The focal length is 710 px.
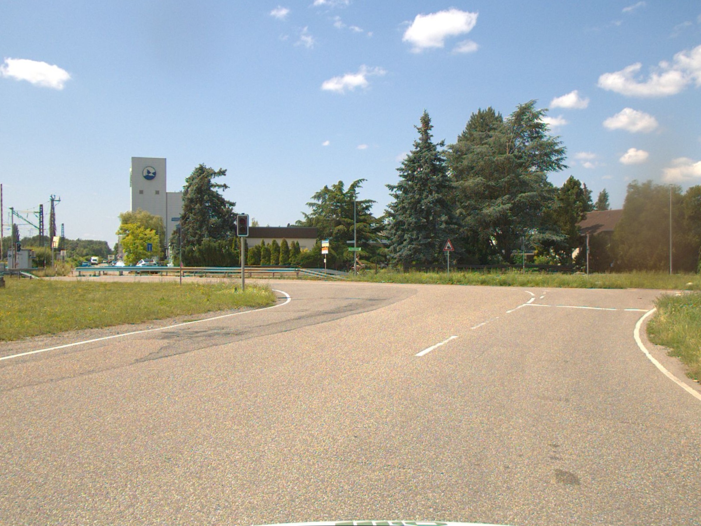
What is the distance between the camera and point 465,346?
12266 mm

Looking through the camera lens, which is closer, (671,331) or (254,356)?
(254,356)

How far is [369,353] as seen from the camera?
36.3 ft

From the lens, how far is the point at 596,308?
68.8ft

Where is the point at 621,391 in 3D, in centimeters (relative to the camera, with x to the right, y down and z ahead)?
(326, 147, 850)

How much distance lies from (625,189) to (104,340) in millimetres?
67863

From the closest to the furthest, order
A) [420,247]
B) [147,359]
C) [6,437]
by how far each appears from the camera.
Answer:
[6,437], [147,359], [420,247]

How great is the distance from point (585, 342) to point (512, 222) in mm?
57813

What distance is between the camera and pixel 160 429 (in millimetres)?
6087

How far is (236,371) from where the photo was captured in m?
9.14

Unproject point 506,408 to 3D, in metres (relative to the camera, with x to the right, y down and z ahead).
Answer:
(1.62, 1.44, 7.33)

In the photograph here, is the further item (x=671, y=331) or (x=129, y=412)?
(x=671, y=331)

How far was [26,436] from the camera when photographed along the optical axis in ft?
19.2

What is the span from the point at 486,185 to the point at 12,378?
65.8m

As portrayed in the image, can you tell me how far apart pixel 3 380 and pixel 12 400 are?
1248 millimetres

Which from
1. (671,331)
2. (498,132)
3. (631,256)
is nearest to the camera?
(671,331)

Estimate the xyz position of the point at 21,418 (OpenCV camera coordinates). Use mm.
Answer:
(-2991, 1346, 6458)

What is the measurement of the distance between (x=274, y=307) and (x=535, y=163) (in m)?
57.6

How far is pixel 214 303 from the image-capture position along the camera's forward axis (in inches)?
862

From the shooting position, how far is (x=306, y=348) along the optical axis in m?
11.6

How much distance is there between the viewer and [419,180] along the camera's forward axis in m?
65.9

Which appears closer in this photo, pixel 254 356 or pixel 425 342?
pixel 254 356

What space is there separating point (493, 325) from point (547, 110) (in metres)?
60.4
